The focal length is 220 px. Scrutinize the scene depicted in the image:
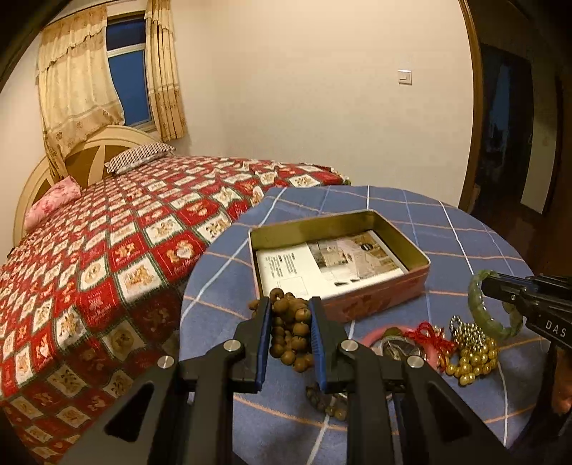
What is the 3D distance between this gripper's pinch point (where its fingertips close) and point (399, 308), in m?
0.166

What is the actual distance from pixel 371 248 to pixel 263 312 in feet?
0.862

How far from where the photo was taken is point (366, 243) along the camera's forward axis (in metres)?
0.333

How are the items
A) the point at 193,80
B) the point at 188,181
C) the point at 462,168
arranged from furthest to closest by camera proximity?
the point at 193,80
the point at 462,168
the point at 188,181

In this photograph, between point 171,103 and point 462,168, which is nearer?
point 462,168

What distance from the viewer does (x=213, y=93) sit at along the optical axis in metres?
1.904

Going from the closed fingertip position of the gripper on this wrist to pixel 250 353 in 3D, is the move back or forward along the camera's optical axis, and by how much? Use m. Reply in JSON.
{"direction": "back", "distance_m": 0.058}

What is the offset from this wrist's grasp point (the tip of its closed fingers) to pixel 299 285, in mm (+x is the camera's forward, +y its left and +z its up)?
(144, -14, -14)

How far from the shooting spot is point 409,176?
1235 mm

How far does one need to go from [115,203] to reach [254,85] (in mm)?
1607

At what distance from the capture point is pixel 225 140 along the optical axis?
218.1 centimetres

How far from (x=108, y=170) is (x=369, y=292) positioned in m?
1.912

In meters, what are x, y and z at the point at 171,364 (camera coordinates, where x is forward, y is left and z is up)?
(0.059, 0.039, -0.040)

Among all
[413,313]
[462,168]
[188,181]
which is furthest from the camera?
[462,168]

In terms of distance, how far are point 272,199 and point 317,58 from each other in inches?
57.19

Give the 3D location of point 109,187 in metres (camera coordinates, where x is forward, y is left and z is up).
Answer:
(1.043, 1.171, 0.388)

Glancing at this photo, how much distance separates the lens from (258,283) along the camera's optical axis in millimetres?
224

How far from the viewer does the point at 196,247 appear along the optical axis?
0.378 m

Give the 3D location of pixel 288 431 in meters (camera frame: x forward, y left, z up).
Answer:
(0.123, 0.000, -0.141)

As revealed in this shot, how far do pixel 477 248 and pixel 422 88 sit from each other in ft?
3.904

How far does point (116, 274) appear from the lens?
0.312 metres

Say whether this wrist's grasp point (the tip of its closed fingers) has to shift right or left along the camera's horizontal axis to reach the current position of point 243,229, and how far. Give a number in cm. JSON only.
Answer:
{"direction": "left", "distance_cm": 7.9}

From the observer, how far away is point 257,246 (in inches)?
12.73

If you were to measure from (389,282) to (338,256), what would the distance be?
0.381 ft

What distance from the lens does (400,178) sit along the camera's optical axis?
1.281 metres

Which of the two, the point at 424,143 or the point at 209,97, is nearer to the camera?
the point at 424,143
